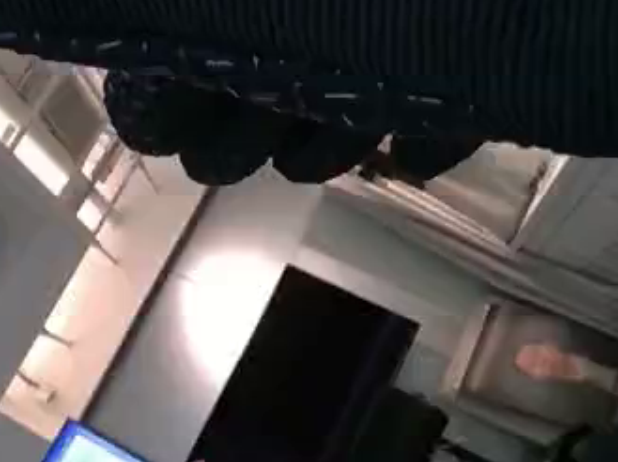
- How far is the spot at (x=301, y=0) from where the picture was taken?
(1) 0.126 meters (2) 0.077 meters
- 2
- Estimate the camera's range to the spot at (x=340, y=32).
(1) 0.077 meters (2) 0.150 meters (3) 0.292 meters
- 1
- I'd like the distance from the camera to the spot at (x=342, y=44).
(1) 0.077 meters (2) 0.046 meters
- 1
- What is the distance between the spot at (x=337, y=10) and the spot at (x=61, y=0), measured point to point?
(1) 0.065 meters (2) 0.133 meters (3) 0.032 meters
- 3
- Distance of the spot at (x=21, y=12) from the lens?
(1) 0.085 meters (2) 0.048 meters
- 1
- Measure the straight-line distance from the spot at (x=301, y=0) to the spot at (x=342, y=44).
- 0.006 meters
